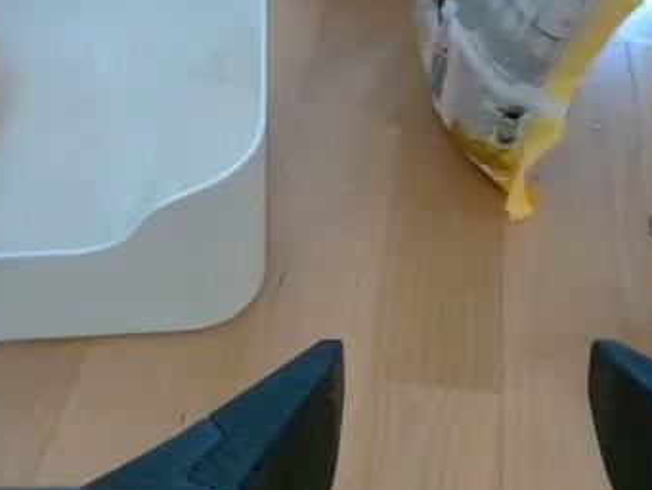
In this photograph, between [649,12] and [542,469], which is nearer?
[542,469]

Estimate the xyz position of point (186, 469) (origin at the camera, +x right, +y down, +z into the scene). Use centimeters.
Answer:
(-1.4, 2.2, 6.4)

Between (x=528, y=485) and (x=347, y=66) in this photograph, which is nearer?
(x=528, y=485)

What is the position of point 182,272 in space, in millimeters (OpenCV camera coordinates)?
(-42, 8, 192)

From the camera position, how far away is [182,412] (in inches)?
8.06

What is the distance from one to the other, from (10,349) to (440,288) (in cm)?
14.9

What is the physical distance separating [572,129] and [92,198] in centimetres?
21.0

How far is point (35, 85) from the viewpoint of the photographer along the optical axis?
0.284m

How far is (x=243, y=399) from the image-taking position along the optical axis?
0.082 metres

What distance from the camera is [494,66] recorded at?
0.220 meters

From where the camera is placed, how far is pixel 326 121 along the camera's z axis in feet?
0.920

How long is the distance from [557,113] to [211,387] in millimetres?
154

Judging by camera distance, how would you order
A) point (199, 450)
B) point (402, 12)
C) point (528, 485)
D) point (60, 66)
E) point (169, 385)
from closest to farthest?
point (199, 450)
point (528, 485)
point (169, 385)
point (60, 66)
point (402, 12)

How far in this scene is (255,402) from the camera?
81mm

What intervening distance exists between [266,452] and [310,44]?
0.894ft

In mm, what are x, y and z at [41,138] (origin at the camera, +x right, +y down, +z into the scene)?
(-115, -43, 269)

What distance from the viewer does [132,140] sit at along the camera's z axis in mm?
269

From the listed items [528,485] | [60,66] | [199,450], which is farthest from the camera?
[60,66]

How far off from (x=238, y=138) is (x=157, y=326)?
0.090 meters

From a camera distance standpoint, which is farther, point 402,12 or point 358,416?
point 402,12

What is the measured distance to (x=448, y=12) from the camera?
241 millimetres

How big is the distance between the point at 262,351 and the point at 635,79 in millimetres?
233

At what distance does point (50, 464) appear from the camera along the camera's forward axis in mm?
196
